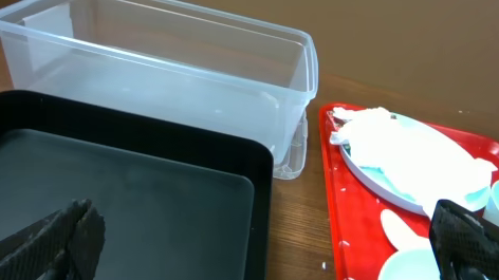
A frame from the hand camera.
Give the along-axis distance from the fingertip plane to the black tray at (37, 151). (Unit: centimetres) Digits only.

19

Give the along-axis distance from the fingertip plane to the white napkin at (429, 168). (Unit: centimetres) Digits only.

27

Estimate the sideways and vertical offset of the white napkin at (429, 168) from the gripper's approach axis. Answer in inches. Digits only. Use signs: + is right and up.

8, -8

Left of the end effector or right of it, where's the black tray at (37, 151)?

left

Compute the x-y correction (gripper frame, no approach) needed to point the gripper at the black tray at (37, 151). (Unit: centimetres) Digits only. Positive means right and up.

-21, -11

